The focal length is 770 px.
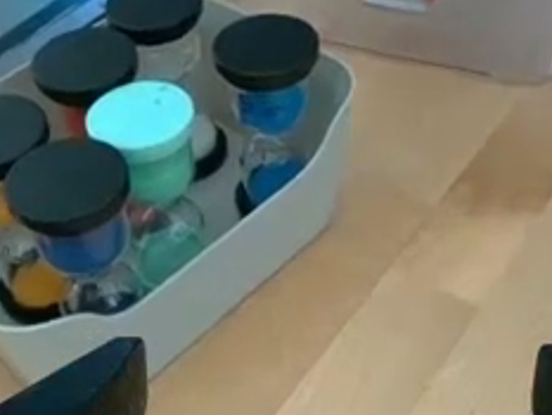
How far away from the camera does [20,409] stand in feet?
0.261

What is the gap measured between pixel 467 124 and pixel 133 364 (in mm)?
378

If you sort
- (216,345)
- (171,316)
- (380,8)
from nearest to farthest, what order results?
1. (171,316)
2. (216,345)
3. (380,8)

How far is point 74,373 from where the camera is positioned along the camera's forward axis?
0.091 metres

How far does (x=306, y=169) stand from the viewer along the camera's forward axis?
345 millimetres

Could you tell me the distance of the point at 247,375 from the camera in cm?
33.9

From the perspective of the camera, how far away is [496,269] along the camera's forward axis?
37.4 centimetres

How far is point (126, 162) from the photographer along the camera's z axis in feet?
0.961

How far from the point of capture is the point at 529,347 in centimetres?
34.1

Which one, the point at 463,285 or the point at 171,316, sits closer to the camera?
the point at 171,316

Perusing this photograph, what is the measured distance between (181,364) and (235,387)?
29 millimetres

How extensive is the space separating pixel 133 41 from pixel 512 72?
236 mm

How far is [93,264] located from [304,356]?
4.19 inches

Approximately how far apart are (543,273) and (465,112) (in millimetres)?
124

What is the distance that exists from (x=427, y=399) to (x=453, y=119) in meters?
0.186

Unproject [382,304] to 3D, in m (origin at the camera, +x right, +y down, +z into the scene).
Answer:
(0.050, 0.046, 0.363)

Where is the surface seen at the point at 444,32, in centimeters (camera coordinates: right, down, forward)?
(10.0, -10.4, 46.5)

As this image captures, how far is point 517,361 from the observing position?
337 millimetres

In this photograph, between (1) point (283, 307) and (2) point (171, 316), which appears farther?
(1) point (283, 307)

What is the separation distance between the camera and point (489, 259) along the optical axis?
37.8cm

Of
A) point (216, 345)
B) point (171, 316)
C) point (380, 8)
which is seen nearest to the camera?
point (171, 316)

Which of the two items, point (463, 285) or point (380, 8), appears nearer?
point (463, 285)

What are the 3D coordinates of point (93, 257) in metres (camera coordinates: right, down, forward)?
(-0.070, 0.019, 0.295)
